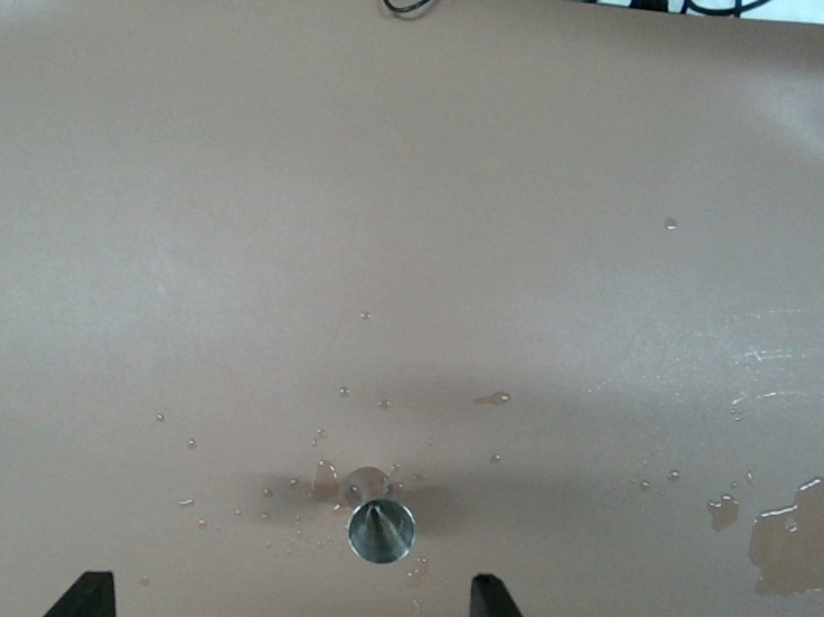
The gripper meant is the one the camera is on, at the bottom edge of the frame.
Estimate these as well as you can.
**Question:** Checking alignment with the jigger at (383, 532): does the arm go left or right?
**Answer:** right

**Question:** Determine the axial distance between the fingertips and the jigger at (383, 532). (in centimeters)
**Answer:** 26.1 centimeters

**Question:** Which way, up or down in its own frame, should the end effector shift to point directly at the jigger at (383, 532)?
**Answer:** down

